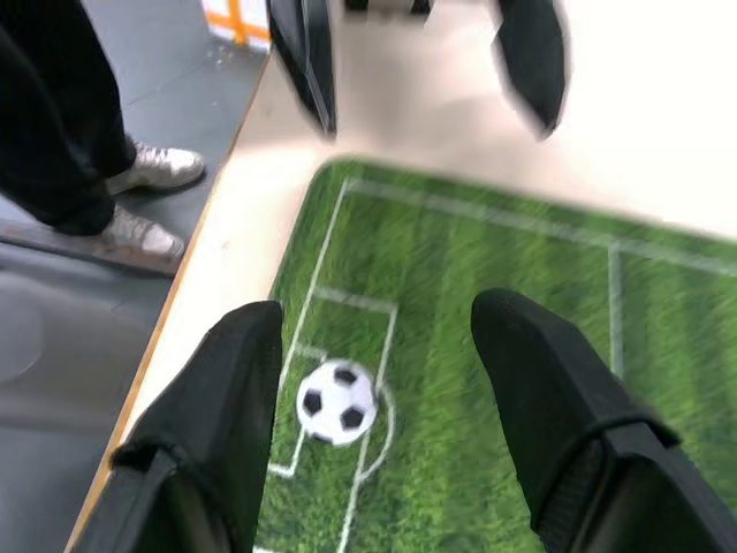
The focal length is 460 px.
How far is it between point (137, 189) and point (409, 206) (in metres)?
0.885

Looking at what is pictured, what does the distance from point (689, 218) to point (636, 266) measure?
3.7 cm

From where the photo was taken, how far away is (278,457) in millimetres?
132

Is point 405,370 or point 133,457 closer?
point 133,457

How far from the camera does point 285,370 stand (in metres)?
0.143

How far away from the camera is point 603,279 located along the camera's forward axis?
6.26 inches

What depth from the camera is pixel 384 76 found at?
7.96 inches

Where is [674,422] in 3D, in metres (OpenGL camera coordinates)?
(0.096, -0.045, -0.139)

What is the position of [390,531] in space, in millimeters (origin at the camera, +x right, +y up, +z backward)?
(8, -70, -124)

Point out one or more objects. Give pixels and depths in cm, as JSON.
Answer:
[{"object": "soccer ball", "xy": [335, 401], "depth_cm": 13.9}]

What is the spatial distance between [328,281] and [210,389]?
93 millimetres

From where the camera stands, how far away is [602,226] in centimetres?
16.9

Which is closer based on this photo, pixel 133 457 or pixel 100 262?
pixel 133 457

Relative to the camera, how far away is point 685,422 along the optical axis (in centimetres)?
13.9

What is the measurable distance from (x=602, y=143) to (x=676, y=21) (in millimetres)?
98

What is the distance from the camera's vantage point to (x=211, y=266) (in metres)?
0.162

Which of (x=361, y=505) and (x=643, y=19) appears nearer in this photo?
(x=361, y=505)

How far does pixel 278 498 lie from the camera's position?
0.127 meters
